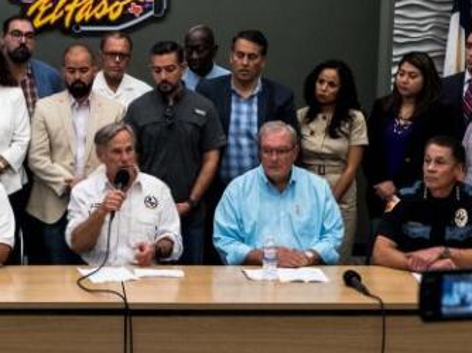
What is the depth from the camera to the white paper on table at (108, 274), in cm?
476.6
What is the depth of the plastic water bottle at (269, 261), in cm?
486.3
